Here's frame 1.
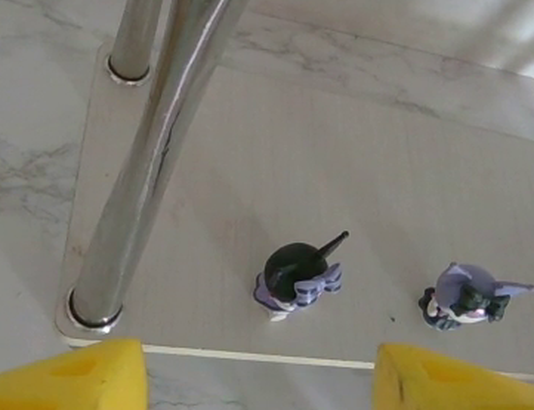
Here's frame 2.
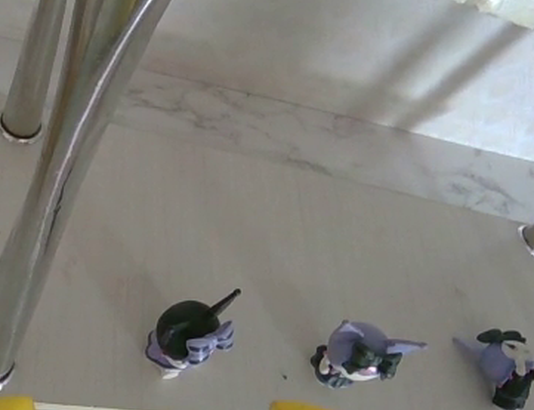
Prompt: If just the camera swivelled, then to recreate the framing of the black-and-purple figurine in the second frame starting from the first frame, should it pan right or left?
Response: right

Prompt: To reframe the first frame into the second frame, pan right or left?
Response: right

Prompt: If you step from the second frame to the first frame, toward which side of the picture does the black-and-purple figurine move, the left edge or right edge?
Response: right edge

